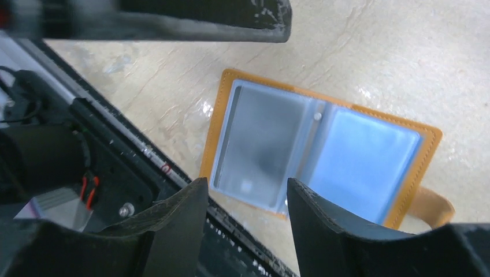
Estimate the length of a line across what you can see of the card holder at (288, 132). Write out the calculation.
Real size ≈ 17.3 cm
Opposite edges: (209, 129), (435, 192)
Size in pixels = √((435 − 209)² + (192 − 129)²) = 235 px
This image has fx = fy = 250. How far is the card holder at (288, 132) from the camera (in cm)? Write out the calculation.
Distance = focal length × real size ÷ size in pixels = 250 × 17.3 ÷ 235 = 18.4 cm
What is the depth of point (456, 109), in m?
0.160
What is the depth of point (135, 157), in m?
0.240
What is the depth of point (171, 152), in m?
0.232
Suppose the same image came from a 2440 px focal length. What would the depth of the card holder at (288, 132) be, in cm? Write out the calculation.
Distance = focal length × real size ÷ size in pixels = 2440 × 17.3 ÷ 235 = 179.6 cm
